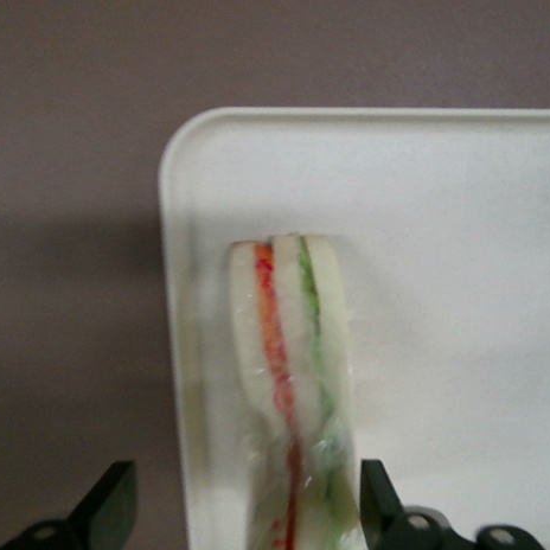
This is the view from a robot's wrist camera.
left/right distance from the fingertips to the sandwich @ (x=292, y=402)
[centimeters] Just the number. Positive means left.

-0.5

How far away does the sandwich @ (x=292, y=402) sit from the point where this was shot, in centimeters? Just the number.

16.6

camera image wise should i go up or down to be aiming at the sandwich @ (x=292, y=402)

up

